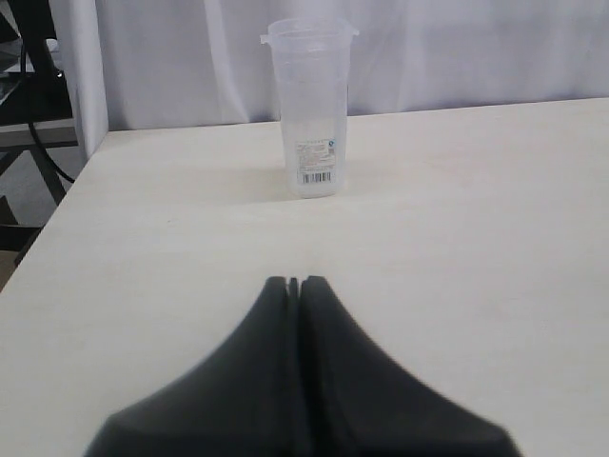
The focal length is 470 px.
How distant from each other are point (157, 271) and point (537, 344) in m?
0.31

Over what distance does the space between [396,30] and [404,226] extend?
302mm

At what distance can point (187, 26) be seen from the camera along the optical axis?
0.59 metres

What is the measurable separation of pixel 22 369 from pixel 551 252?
0.43 meters

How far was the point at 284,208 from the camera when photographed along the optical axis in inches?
19.13

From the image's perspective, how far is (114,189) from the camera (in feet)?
1.75

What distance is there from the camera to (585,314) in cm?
35.1

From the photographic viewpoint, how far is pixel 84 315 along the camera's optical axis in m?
0.37

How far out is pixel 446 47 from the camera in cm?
63.8

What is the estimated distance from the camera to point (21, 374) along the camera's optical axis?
330 millimetres

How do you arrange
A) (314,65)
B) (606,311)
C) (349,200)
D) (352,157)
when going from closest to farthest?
(606,311) → (314,65) → (349,200) → (352,157)

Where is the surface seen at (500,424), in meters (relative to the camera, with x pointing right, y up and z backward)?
(0.119, -0.130, -0.284)

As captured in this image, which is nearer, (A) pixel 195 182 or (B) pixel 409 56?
(A) pixel 195 182

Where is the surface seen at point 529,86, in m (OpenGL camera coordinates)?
(0.326, 0.174, -0.680)

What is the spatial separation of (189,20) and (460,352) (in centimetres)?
49.0

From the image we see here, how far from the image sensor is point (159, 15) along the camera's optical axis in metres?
0.58

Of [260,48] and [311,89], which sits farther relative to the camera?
[260,48]

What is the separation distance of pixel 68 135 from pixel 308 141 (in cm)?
43.8

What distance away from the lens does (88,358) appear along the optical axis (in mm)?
339

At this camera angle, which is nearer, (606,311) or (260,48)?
(606,311)

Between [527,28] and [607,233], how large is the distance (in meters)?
0.34

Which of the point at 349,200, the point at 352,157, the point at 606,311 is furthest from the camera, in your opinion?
the point at 352,157

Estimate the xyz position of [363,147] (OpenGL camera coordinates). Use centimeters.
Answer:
(7.7, 7.6, -59.3)
